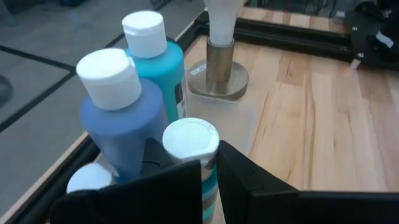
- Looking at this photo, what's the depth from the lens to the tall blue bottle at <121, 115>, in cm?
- 10.7 centimetres
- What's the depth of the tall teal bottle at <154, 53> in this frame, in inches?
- 5.5 inches
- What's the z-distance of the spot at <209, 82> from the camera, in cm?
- 31.4 centimetres
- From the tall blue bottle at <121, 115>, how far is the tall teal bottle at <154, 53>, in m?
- 0.054 metres
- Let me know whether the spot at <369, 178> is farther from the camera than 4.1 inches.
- yes
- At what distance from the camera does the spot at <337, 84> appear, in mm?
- 331 millimetres
